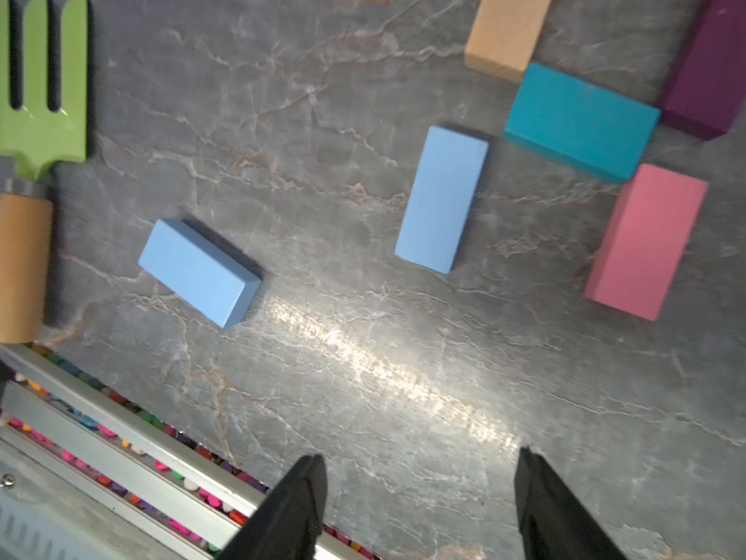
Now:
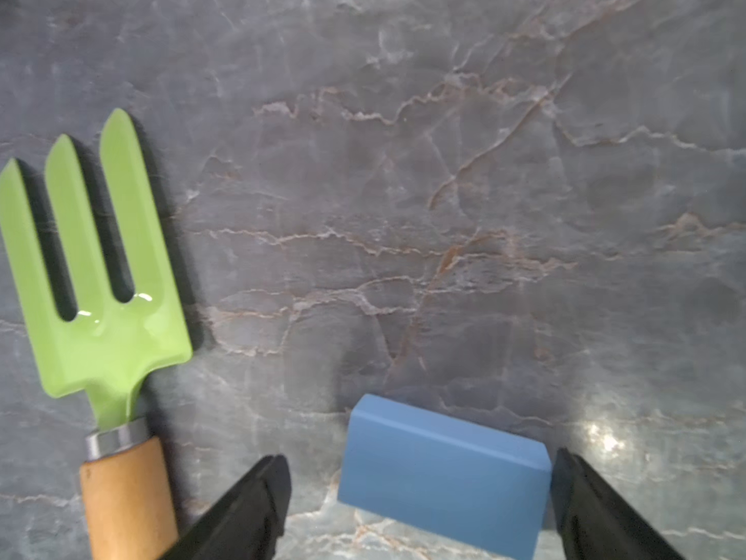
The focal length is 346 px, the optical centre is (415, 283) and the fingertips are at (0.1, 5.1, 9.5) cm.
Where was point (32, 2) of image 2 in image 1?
out of view
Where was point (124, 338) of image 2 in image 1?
[46, 134]
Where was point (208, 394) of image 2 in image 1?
[90, 188]
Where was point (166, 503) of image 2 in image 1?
[45, 239]
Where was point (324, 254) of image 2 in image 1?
[177, 131]
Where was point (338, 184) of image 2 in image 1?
[196, 93]
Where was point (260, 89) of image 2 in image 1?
[168, 18]
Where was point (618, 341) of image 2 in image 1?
[311, 238]
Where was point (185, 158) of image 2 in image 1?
[114, 40]
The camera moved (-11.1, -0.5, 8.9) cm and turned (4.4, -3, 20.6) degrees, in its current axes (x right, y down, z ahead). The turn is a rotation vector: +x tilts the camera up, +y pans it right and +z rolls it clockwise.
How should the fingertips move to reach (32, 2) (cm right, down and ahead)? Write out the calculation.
Match in image 1: out of view, so can't triangulate
Estimated depth ≈ 12.8 cm
Right of the camera ≈ -14.3 cm
Down from the camera ≈ -9.7 cm
From the fingertips = (right, down, depth) - fingertips = (-14.3, -9.7, 12.8) - (0.1, 5.1, 9.5) = (-14.4, -14.8, 3.3) cm
Between the fingers? no
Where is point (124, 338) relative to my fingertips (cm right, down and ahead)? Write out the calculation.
Match in image 1: (46, 134)
Lens distortion: small
Without the rotation = (46, 134) rotated by (-4.4, 3, -20.6) degrees = (66, 296)
Shift in x = 66 - 124 = -58 px
Pixels from centre = 66 - 415 = -349 px
Depth = (focal length * move right - pixels from centre * move ahead) / shift = (346 * (-11.1) - (-349) * 8.9) / (-58) = (-3840.6 - (-3106.1)) / (-58) = -734.5 / (-58) = 12.7 cm
Right of the camera = (x - centre x) * depth / focal length = (124 - 415) * 12.7 / 346 = -10.7 cm
Down from the camera = (y - centre y) * depth / focal length = (338 - 283) * 12.7 / 346 = 2.0 cm
From the fingertips = (right, down, depth) - fingertips = (-10.7, 2.0, 12.7) - (0.1, 5.1, 9.5) = (-10.8, -3.1, 3.2) cm
Between the fingers? no
